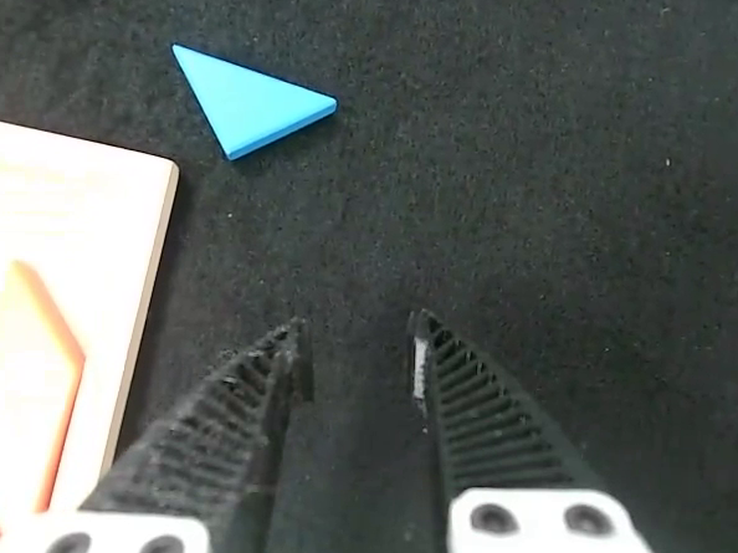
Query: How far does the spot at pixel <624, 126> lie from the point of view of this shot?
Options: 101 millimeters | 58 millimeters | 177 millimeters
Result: 177 millimeters
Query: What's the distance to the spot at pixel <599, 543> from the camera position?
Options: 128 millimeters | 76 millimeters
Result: 76 millimeters
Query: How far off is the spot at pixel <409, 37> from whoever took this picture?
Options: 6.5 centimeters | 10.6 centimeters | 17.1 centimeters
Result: 17.1 centimeters
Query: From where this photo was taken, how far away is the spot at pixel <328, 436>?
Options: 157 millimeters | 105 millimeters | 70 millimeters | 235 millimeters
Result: 157 millimeters
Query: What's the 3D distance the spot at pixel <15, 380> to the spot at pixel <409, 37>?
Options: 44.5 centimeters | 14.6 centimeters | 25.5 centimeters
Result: 14.6 centimeters
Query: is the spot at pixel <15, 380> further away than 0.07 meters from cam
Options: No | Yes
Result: Yes
